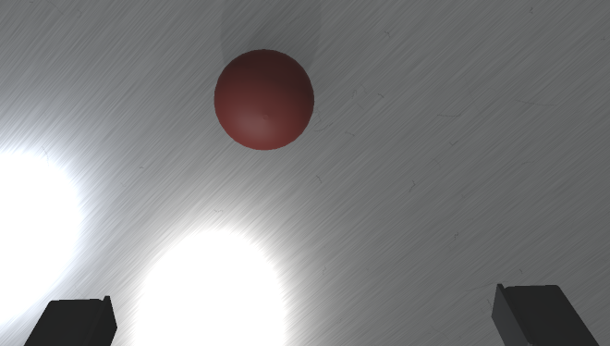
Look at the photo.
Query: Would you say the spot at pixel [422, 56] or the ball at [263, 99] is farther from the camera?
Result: the spot at pixel [422, 56]
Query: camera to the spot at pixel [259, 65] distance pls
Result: approx. 19.7 centimeters
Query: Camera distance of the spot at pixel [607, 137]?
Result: approx. 25.8 centimeters
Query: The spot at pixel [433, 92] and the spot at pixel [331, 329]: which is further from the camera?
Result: the spot at pixel [331, 329]
